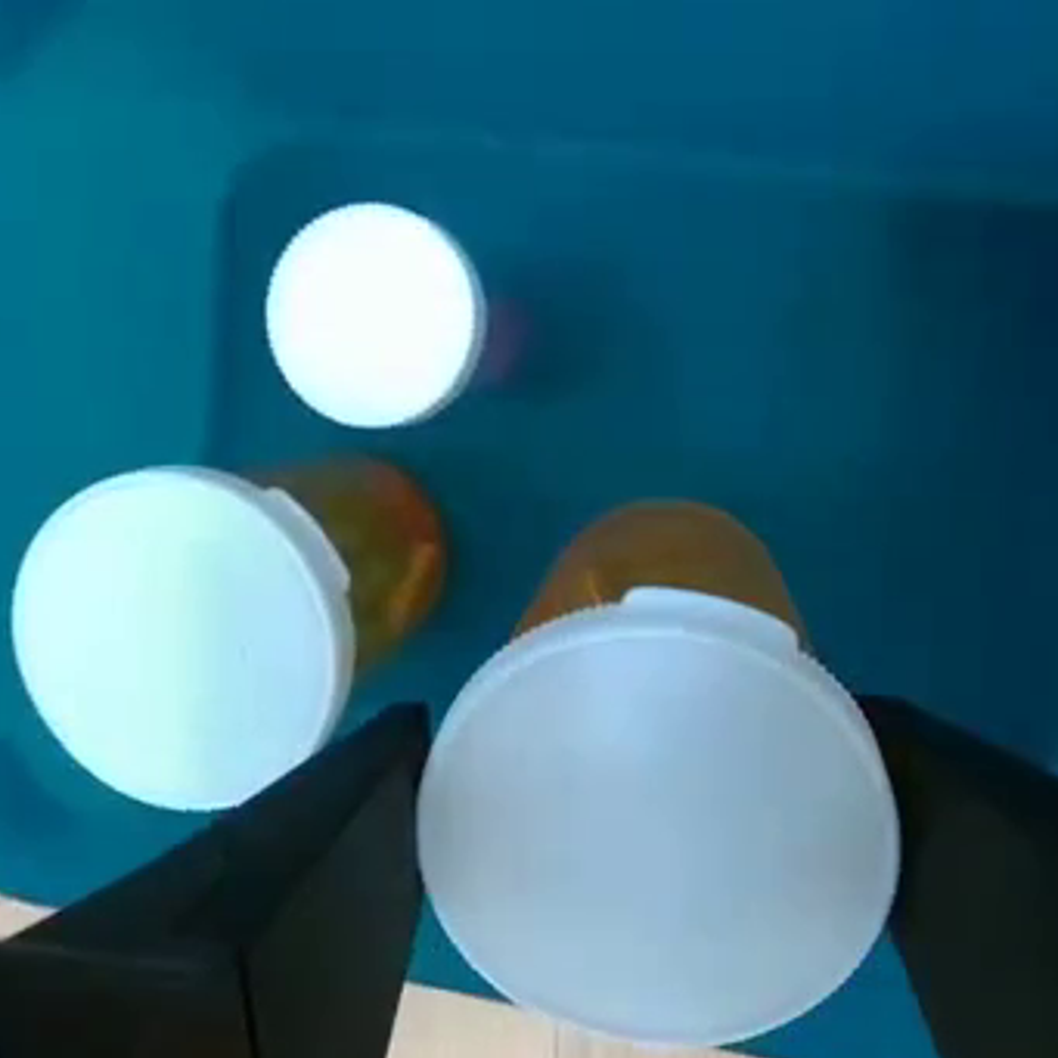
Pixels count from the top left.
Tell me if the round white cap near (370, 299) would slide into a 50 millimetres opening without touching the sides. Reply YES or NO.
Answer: YES
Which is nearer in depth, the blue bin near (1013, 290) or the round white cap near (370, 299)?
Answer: round white cap
